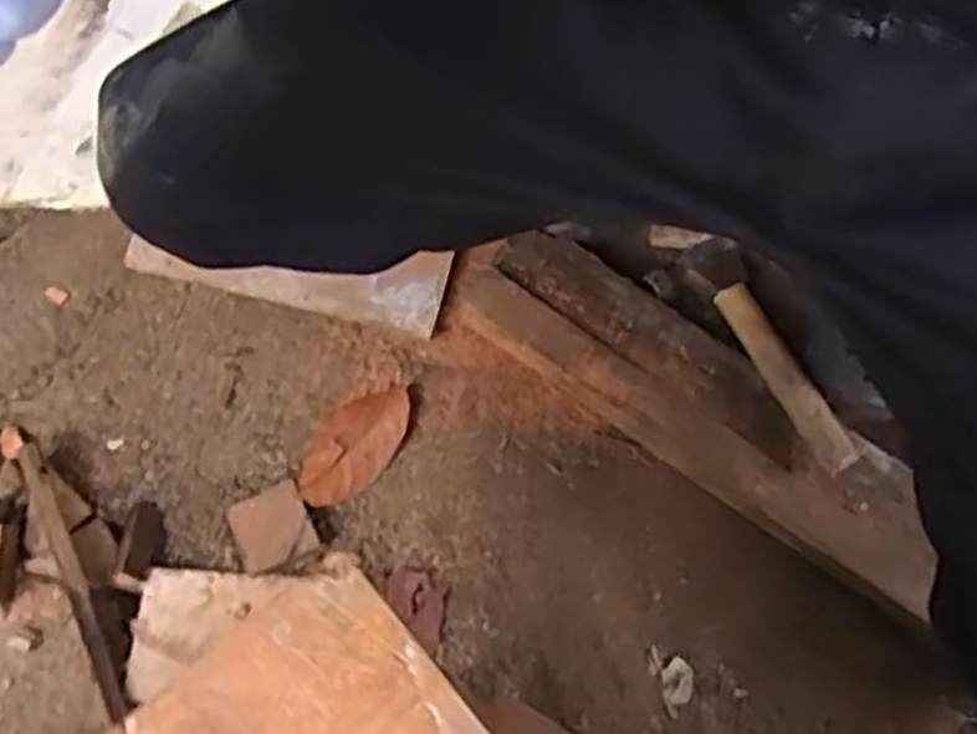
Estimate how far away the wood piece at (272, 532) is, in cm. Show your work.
Endpoints: (235, 544), (307, 513)
True span: about 6.4 cm
Span in the image = sqrt((307 - 235)^2 + (544 - 513)^2) = 78 px
Focal length: about 980 px
Depth = focal length * true span / span in the image = 980 * 6.4 / 78 = 80.4 cm
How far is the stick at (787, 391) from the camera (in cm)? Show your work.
Endpoints: (726, 288), (847, 468)
True span: about 17.1 cm
Span in the image = sqrt((847 - 726)^2 + (468 - 288)^2) = 217 px
Depth = focal length * true span / span in the image = 980 * 17.1 / 217 = 77.2 cm
